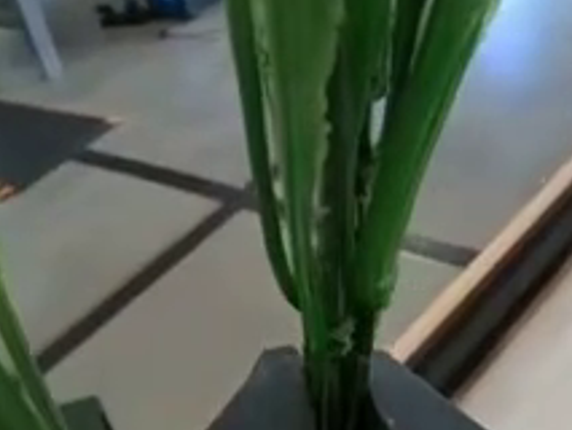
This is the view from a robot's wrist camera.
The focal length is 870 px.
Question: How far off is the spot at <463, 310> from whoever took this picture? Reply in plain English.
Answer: Its depth is about 0.43 meters.

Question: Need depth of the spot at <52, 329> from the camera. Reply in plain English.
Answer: About 1.96 meters from the camera.

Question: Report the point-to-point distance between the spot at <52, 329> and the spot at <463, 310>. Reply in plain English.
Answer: ~1.66 meters

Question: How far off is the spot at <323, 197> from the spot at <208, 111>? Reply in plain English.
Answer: 2.70 meters

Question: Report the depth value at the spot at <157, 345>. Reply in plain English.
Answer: Its depth is about 1.83 meters.

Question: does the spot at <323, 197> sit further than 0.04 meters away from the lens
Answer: yep

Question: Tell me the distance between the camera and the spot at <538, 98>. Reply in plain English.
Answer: The depth is 2.34 meters.

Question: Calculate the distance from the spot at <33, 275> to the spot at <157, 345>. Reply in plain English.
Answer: Best guess: 0.51 meters.

